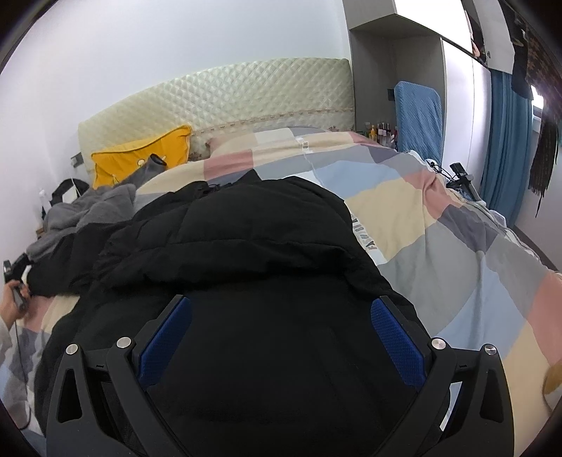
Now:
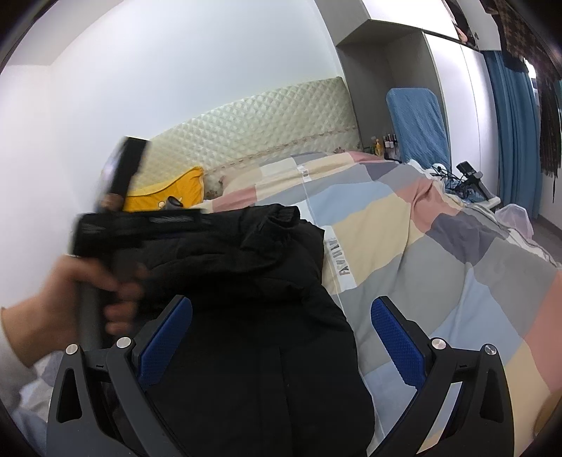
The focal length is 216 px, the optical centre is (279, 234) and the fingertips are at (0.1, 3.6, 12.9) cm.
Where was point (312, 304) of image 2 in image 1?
[358, 277]
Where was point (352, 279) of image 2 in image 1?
[380, 254]
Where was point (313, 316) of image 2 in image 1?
[361, 289]
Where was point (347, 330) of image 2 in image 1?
[407, 304]
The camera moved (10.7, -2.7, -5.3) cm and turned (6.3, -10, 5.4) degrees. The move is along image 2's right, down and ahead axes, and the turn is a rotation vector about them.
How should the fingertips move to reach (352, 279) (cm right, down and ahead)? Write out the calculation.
Match in image 1: (380, 254)
Lens distortion: too large to triangulate
Estimated depth ≈ 34.8 cm
Right of the camera ≈ 12.3 cm
Down from the camera ≈ 7.7 cm
From the fingertips = (right, down, depth) − fingertips = (12.3, 7.7, 34.8) − (0.1, 3.6, 12.9) = (12.2, 4.1, 21.9) cm
Between the fingers? no
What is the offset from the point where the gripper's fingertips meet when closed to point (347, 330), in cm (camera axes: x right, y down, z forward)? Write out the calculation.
Match in image 1: (407, 304)
Lens distortion: too large to triangulate
Estimated depth ≈ 22.7 cm
Right of the camera ≈ 8.0 cm
Down from the camera ≈ 11.3 cm
From the fingertips = (right, down, depth) − fingertips = (8.0, 11.3, 22.7) − (0.1, 3.6, 12.9) = (7.9, 7.7, 9.8) cm
Between the fingers? no
